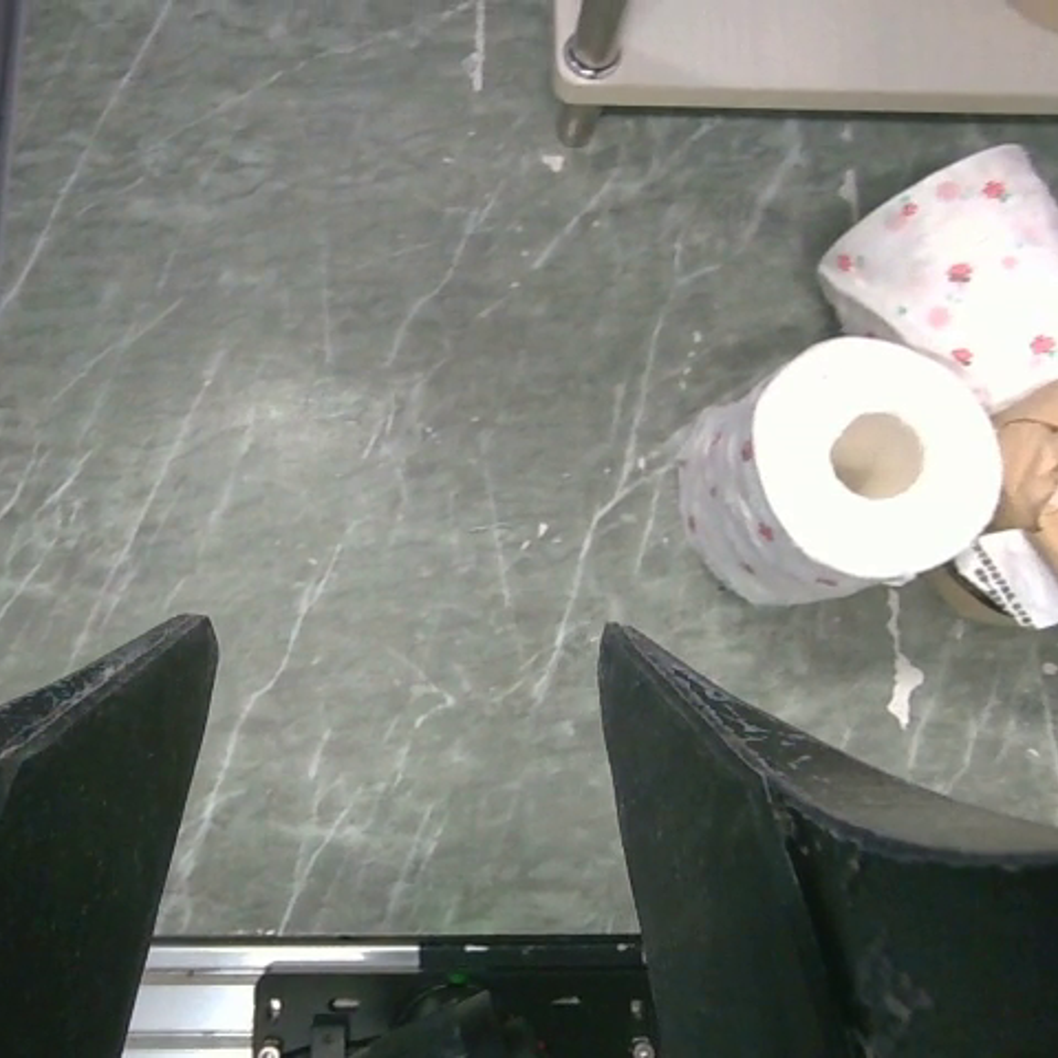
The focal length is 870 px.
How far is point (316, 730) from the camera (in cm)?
45.5
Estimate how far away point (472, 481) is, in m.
0.479
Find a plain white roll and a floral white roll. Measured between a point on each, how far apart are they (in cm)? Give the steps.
Plain white roll: at (849, 474), depth ≈ 37.8 cm
Floral white roll: at (973, 274), depth ≈ 39.7 cm
Offset across the image ≈ 11.6 cm
Depth offset = 39.7 - 37.8 = 1.9 cm
Straight-line distance = sqrt(offset across the image^2 + depth offset^2) = sqrt(11.6^2 + 1.9^2) = 11.8 cm
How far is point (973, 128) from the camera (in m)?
0.521
